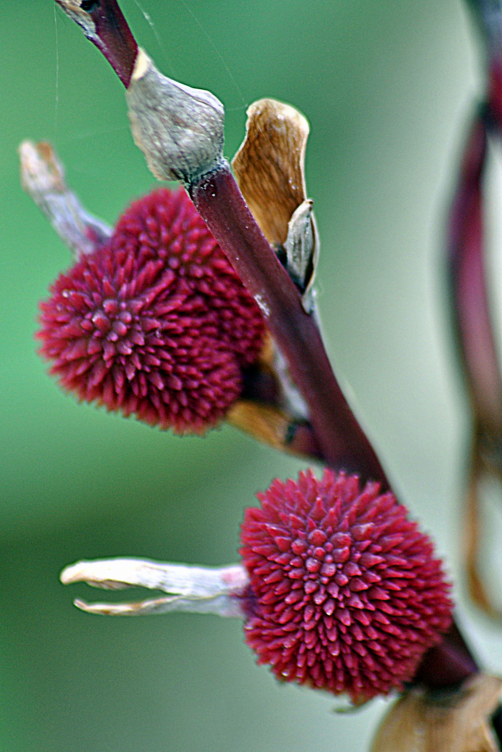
Grasp planning: width of the dried bud husk @ (280,183)?
7 millimetres.
Set the gripper width for the dark red stem @ (285,323): how wide is it?
4 millimetres.
From the camera, how far is the dried bud husk @ (280,183)?
111 millimetres.
I'm wondering whether the round red bloom @ (155,319) is less wide than 11 millimetres. True or false?
False.
How long is the dried bud husk @ (280,183)?
23 millimetres.
Please report the distance between the lens and the dark red stem @ (285,323).
109 millimetres.
